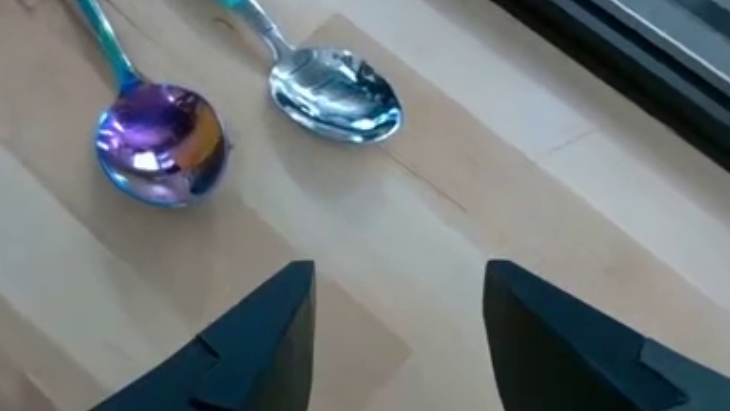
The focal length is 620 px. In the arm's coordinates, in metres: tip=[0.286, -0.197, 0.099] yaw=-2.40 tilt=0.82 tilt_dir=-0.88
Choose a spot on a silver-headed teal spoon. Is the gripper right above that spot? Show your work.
Silver-headed teal spoon: pixel (335, 92)
Where the gripper would land: (372, 388)
Gap right in the image ≈ -0.014 m
Gap up in the image ≈ 0.101 m
Image right, in the arm's axes = (cos(yaw), sin(yaw)) = (cos(-2.40), sin(-2.40)) = (-0.737, -0.675)
Image up, in the arm's axes = (-sin(yaw), cos(yaw)) = (0.675, -0.737)
Move = gap right * image right + gap up * image up = -0.014 * (-0.737, -0.675) + 0.101 * (0.675, -0.737) = (0.078, -0.065) m
New position = tip + move = (0.286, -0.197) + (0.078, -0.065) = (0.364, -0.262) m
Length of the move = sqrt(0.078^2 + (-0.065)^2) = 0.102 m
Lined up (within 0.02 m)? 0.102 >= 0.02, so no
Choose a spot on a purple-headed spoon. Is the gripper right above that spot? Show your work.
Purple-headed spoon: pixel (156, 145)
Where the gripper would land: (372, 388)
Gap right in the image ≈ -0.072 m
Gap up in the image ≈ 0.070 m
Image right, in the arm's axes = (cos(yaw), sin(yaw)) = (cos(-2.40), sin(-2.40)) = (-0.737, -0.675)
Image up, in the arm's axes = (-sin(yaw), cos(yaw)) = (0.675, -0.737)
Move = gap right * image right + gap up * image up = -0.072 * (-0.737, -0.675) + 0.070 * (0.675, -0.737) = (0.100, -0.003) m
New position = tip + move = (0.286, -0.197) + (0.100, -0.003) = (0.386, -0.200) m
Length of the move = sqrt(0.100^2 + (-0.003)^2) = 0.100 m
Lined up (within 0.02 m)? 0.100 >= 0.02, so no
